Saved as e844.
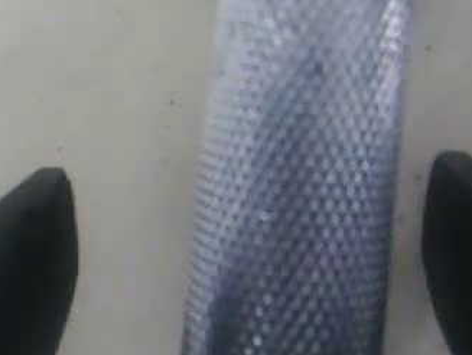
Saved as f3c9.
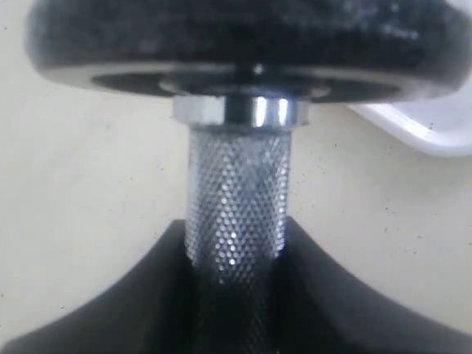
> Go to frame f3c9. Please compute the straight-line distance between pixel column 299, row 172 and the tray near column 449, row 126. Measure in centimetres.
7.2 cm.
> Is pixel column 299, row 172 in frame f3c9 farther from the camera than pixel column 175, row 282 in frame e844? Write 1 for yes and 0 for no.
1
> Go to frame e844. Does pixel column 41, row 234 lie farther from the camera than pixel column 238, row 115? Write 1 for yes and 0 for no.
1
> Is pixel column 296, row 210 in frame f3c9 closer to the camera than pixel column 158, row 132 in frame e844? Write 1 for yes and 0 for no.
0
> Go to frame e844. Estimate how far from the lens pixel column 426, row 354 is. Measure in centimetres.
13.1 cm.
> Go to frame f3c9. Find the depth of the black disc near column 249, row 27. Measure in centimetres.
5.8 cm.
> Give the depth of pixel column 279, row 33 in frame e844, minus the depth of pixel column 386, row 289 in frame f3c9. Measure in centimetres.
-9.2 cm.
